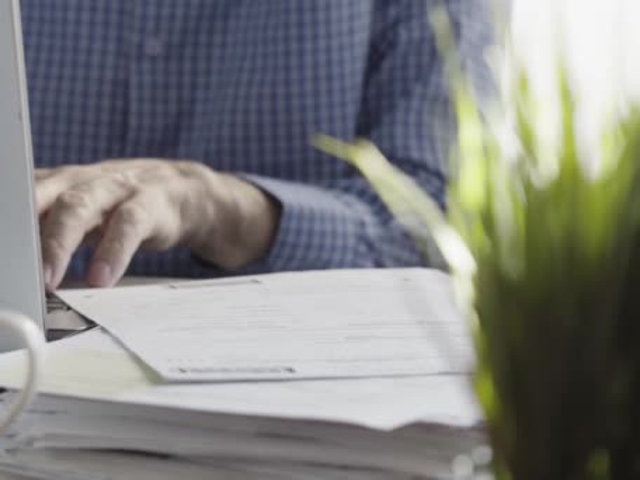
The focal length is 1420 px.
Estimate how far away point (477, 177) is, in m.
0.609
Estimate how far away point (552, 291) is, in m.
0.589
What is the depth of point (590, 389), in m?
0.588
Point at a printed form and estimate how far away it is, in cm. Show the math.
Location: (288, 324)
Edges: (58, 294), (468, 330)
Size in the image = √((468 − 58)² + (330 − 294)²) = 412 px
Actual size ≈ 25.0 cm
Distance from the camera = focal length × actual size ÷ size in the image = 1420 × 25.0 ÷ 412 = 86.2 cm
